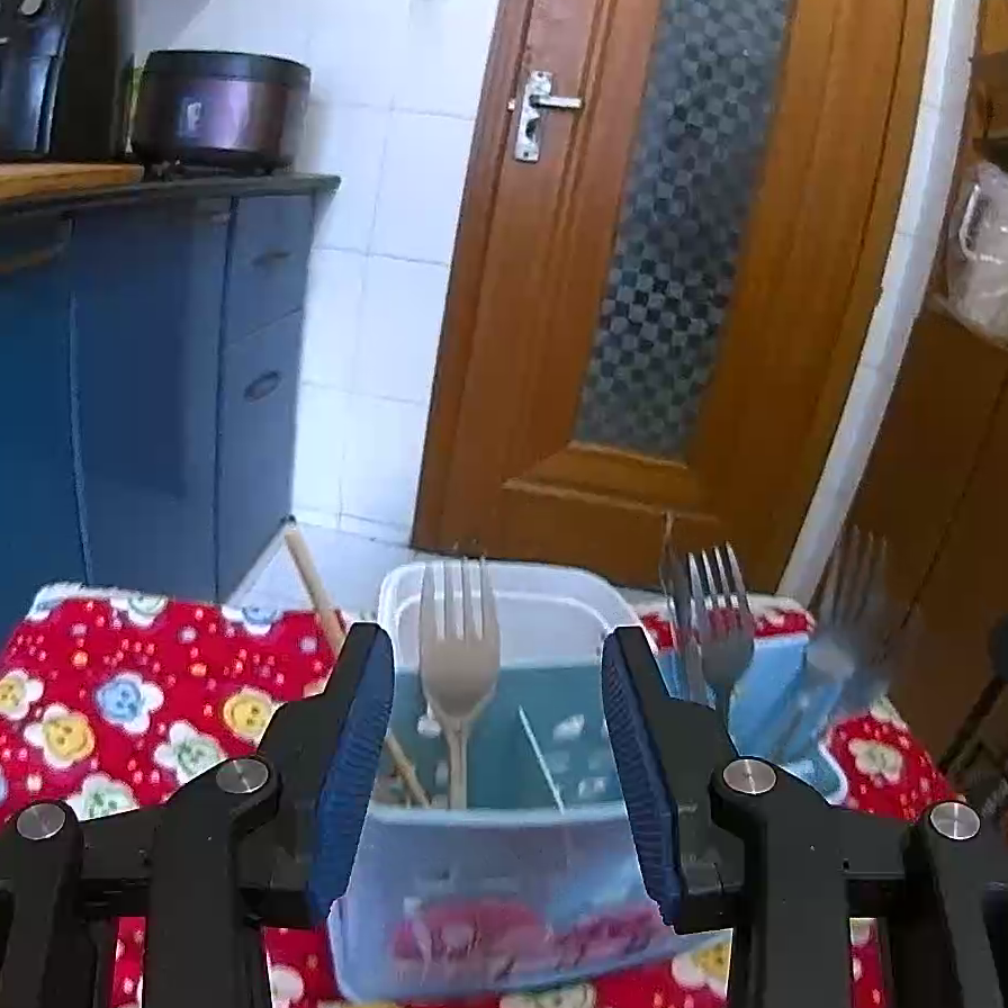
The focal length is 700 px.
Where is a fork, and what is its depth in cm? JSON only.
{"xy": [458, 639], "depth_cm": 20.9}
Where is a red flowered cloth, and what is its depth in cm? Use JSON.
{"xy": [120, 695], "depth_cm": 32.4}
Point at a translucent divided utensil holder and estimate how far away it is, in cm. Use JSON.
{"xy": [520, 889], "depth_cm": 17.8}
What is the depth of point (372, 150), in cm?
125.5
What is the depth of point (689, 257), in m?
1.287
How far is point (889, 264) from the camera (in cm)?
124.4
